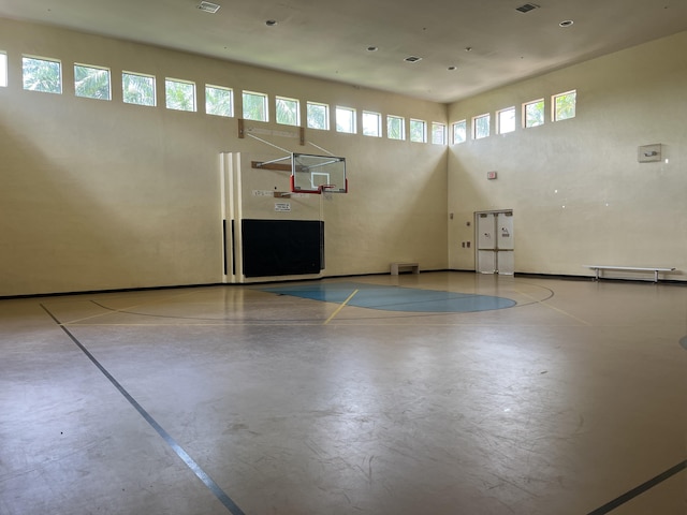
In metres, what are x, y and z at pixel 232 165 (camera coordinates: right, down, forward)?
(-3.08, -2.54, 13.24)

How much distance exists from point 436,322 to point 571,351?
2081 mm

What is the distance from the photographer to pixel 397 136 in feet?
54.4

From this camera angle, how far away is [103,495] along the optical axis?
216 centimetres

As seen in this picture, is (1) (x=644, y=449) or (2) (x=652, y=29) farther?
(2) (x=652, y=29)

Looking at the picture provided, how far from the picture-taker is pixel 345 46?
11.9m

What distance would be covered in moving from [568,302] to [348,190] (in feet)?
27.9

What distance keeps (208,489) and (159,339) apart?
394cm

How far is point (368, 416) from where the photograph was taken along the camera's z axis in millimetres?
3076

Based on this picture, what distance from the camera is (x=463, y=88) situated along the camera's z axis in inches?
611

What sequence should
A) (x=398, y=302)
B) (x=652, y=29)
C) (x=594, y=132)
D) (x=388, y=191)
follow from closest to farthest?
(x=398, y=302)
(x=652, y=29)
(x=594, y=132)
(x=388, y=191)

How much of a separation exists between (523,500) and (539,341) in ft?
11.3

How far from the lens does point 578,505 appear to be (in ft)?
6.57

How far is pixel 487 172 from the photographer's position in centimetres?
1600

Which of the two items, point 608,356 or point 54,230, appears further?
point 54,230

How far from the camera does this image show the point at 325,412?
317cm

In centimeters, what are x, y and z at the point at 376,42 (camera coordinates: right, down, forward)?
(79, -521, 1159)

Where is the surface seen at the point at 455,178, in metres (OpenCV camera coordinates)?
(4.06, -2.85, 17.30)

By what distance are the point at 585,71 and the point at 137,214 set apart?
12532 millimetres

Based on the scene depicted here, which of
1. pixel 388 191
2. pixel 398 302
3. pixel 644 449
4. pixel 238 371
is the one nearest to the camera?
pixel 644 449

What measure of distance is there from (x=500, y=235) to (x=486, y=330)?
10667 millimetres

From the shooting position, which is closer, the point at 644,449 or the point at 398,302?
the point at 644,449

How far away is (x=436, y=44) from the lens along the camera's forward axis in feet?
38.5
